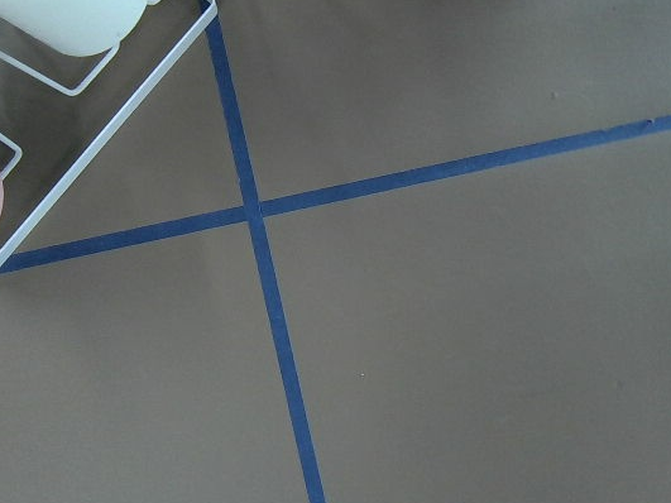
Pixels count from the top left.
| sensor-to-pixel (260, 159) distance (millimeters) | 373 |
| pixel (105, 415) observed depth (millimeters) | 360 |
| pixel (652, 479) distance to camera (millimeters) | 388 |
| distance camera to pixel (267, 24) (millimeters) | 376 |
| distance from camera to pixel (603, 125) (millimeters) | 393 |
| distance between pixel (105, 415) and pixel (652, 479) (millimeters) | 357 |
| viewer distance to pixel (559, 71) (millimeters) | 392 |
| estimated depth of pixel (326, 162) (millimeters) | 377 |
